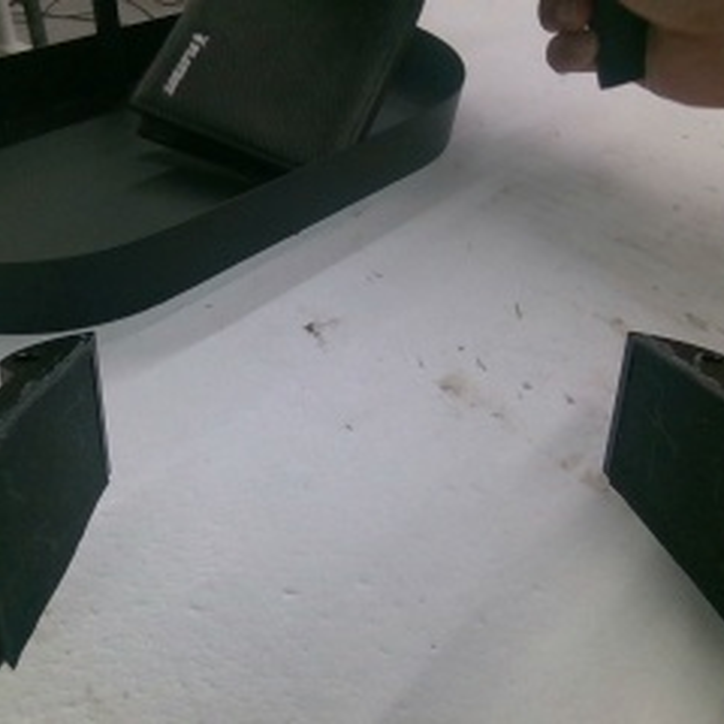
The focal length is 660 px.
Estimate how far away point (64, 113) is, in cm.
32.2
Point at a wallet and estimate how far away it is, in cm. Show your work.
Pixel: (288, 70)
Endpoints: (137, 88), (387, 88)
Span in pixels = 387 - 137 = 250 px
Real span: about 10.7 cm
Depth = focal length * real span / span in pixels = 660 * 10.7 / 250 = 28.2 cm
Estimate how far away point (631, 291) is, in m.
0.261
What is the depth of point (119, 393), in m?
0.201
